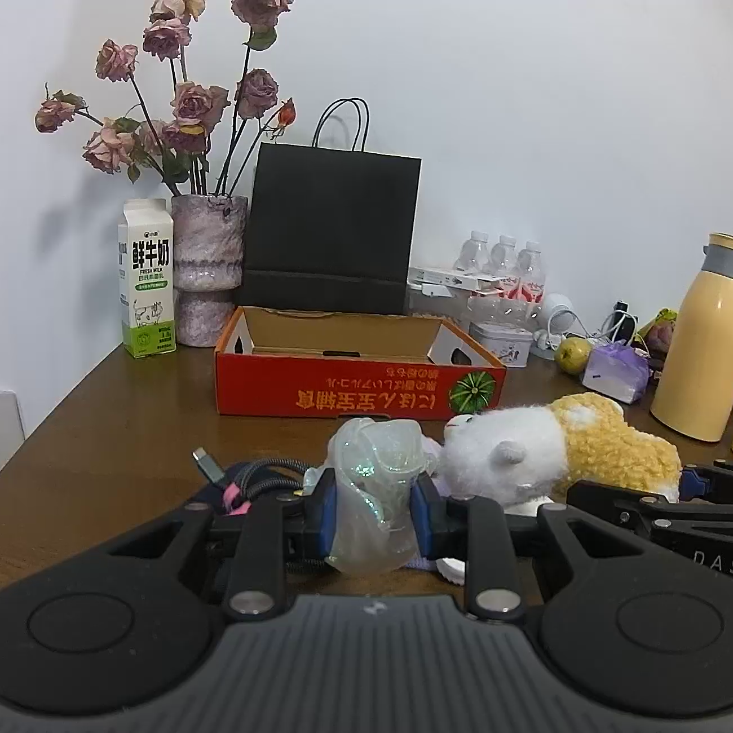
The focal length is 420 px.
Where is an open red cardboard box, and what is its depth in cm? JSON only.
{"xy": [355, 388], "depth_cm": 44.9}
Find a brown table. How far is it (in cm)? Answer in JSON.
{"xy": [114, 445], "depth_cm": 34.7}
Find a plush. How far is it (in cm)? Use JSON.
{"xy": [558, 445], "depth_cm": 20.1}
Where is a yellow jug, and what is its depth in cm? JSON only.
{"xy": [707, 338], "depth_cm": 47.0}
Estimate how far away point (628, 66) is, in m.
0.651
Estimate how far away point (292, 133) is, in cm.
63.8
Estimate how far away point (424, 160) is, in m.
0.695
